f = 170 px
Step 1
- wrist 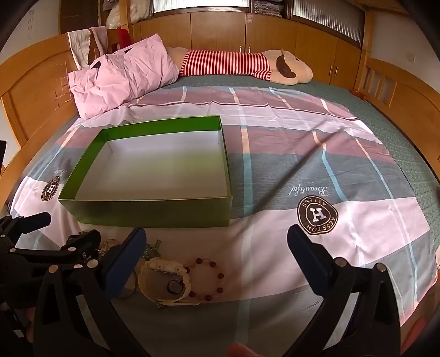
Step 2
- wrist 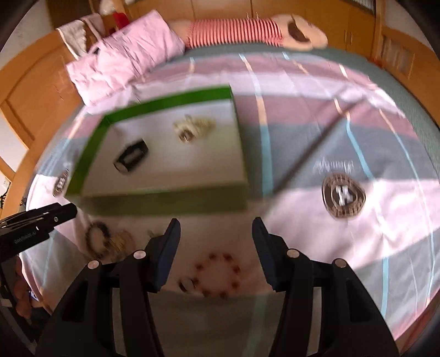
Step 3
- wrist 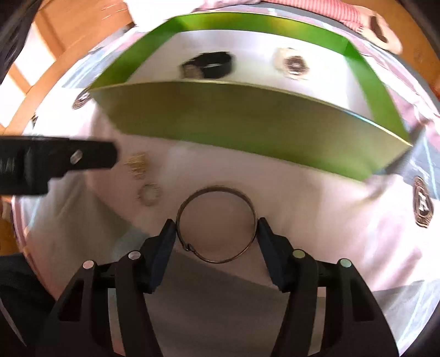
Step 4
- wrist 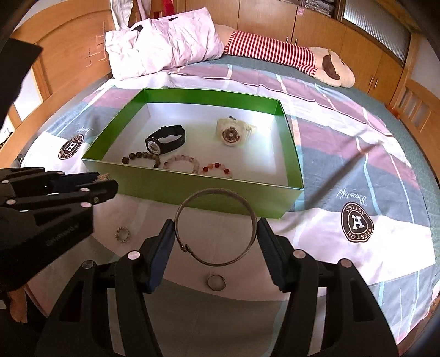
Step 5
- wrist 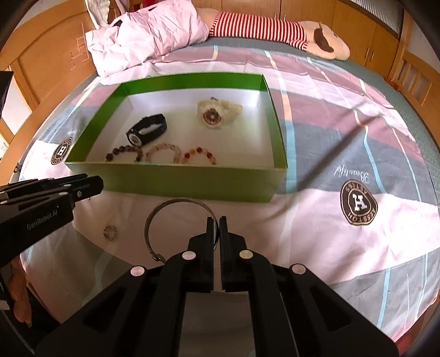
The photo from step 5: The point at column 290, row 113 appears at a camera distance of 29.8 cm.
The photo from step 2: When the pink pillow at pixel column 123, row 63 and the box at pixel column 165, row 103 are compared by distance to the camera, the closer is the box.
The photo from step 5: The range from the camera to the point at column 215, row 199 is 20.5 cm.
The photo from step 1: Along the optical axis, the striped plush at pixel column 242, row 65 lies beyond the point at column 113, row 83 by 30.6 cm.
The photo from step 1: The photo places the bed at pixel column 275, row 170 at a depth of 32.6 cm.
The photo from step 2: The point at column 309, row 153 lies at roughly 24.9 cm from the camera.
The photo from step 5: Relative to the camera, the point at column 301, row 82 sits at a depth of 38.4 cm.
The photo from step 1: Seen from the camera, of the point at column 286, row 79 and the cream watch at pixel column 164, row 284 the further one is the point at column 286, row 79.
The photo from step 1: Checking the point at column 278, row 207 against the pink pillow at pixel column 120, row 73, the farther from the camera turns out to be the pink pillow at pixel column 120, row 73.
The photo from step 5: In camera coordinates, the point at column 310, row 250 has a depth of 17.0 cm.
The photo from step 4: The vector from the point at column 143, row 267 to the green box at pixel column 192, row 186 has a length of 11.9 cm.
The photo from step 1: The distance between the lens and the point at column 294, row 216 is 25.4 cm.
